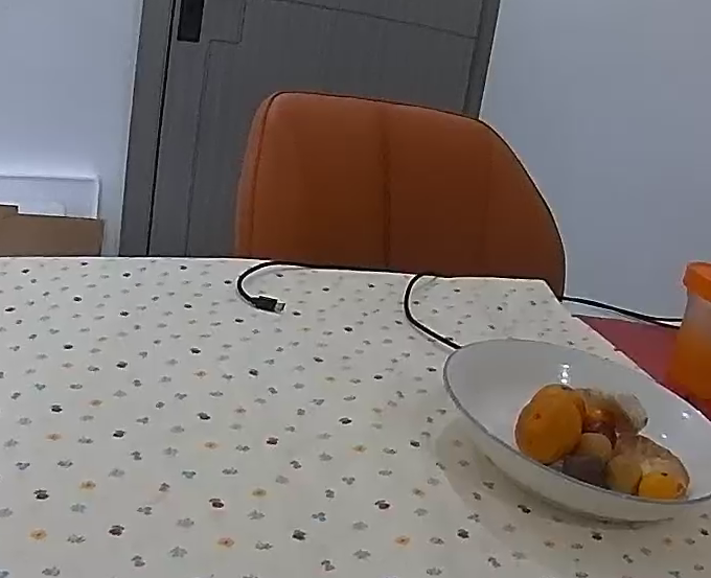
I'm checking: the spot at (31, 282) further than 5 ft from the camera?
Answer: no
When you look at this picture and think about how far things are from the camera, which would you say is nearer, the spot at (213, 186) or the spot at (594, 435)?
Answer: the spot at (594, 435)
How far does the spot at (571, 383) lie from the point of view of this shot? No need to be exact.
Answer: 2 ft
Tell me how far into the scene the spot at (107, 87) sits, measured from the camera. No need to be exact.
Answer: 6 ft
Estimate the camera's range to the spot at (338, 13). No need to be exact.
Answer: 6 ft
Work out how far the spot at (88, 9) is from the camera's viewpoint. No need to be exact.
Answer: 6 ft
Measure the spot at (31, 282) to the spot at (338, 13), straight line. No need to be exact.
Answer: 5 ft
